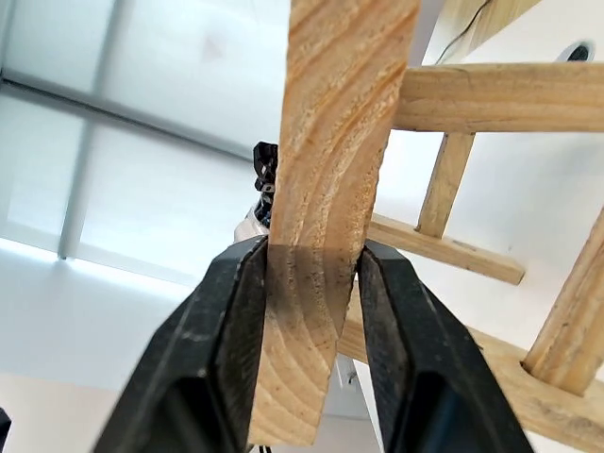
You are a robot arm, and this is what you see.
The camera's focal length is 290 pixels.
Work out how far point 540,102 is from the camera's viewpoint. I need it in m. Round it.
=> ~0.12 meters.
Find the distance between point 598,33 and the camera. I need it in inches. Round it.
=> ~11 inches.
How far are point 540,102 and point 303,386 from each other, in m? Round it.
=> ~0.15 meters.
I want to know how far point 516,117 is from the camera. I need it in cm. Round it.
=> ~12 centimeters.
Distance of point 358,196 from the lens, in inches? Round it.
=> ~3 inches.
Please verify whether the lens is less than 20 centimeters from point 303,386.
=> Yes.
